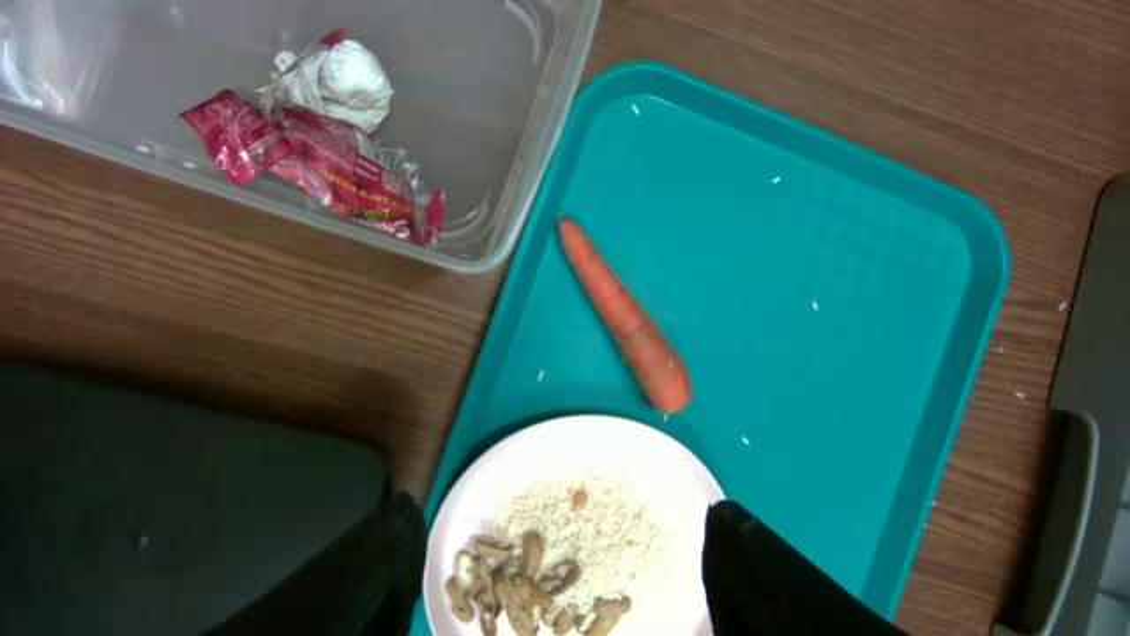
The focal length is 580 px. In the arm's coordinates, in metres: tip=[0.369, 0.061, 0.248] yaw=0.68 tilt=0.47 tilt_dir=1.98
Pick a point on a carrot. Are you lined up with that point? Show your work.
Carrot: pixel (645, 347)
Going straight down, the gripper lands at: (508, 374)
Offset right in the image ≈ 0.077 m
Offset up in the image ≈ 0.017 m
Image right, in the arm's axes = (cos(yaw), sin(yaw)) = (cos(0.68), sin(0.68)) = (0.778, 0.629)
Image up, in the arm's axes = (-sin(yaw), cos(yaw)) = (-0.629, 0.778)
Move = offset right · image right + offset up · image up = 0.077 · (0.778, 0.629) + 0.017 · (-0.629, 0.778) = (0.049, 0.062) m
New position = tip + move = (0.369, 0.061) + (0.049, 0.062) = (0.418, 0.123) m
Length of the move = √(0.049² + 0.062²) = 0.079 m
Lined up (within 0.02 m)? 0.079 ≥ 0.02, so no
